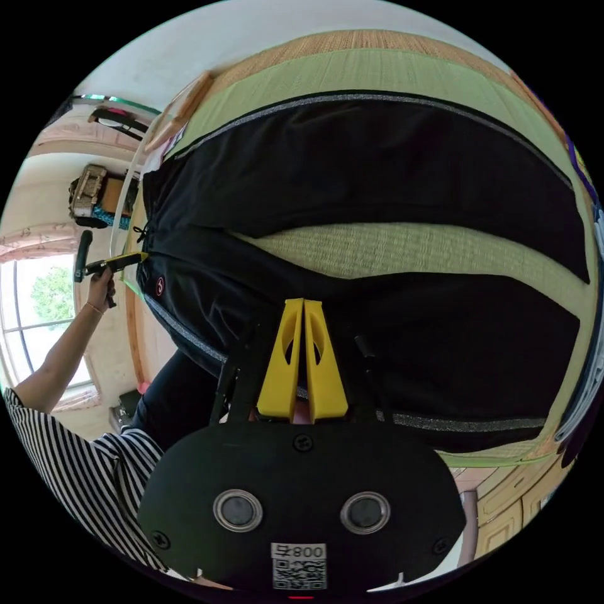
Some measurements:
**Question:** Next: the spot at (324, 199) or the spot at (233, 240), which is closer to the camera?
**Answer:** The spot at (324, 199)

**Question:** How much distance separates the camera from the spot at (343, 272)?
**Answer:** Roughly 18.0 cm

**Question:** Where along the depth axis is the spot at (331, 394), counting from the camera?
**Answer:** Roughly 6.5 cm

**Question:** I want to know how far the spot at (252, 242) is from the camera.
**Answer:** Roughly 22.4 cm

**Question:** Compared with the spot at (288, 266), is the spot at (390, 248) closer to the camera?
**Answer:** Yep

